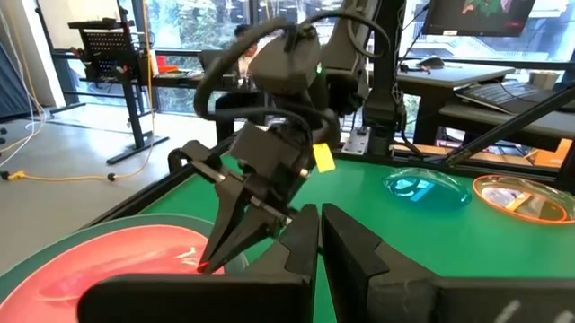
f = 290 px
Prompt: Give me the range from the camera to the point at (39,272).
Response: approximately 30.0 centimeters

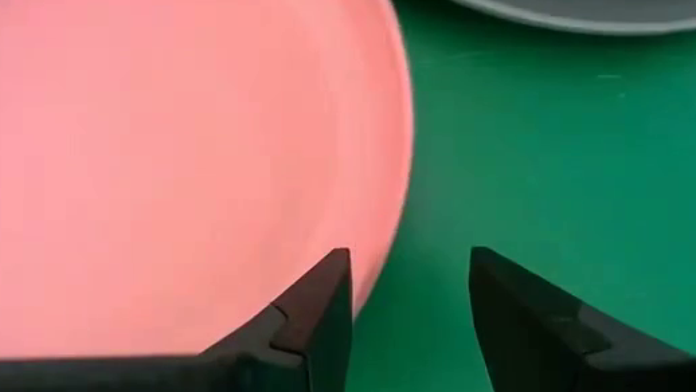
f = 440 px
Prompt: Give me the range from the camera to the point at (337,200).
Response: approximately 13.9 centimeters

